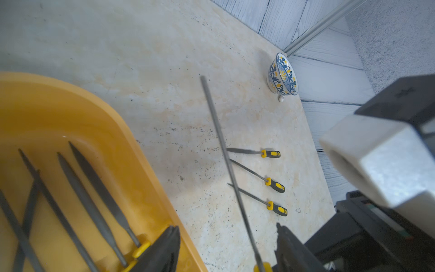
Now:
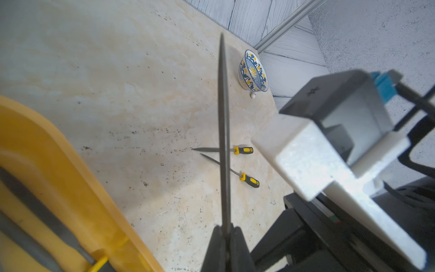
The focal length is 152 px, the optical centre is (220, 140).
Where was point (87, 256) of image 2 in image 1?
[134, 238]
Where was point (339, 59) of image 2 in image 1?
[379, 62]
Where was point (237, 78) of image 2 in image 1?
[266, 81]
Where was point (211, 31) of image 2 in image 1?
[243, 35]
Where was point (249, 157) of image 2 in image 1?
[276, 162]
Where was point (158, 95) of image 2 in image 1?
[194, 95]
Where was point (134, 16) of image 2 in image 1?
[176, 22]
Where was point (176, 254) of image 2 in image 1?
[206, 248]
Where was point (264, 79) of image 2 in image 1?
[293, 83]
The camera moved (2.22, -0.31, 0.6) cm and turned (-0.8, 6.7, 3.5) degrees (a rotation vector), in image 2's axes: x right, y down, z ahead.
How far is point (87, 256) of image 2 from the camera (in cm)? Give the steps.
Match in image 1: (134, 238)
Lens distortion: small, but non-square pixels can throw off triangulation
Estimated depth ≈ 13.6 cm
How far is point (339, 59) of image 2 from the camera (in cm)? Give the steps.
Match in image 1: (379, 62)
Lens distortion: small, but non-square pixels can throw off triangulation
Estimated depth ≈ 60.9 cm
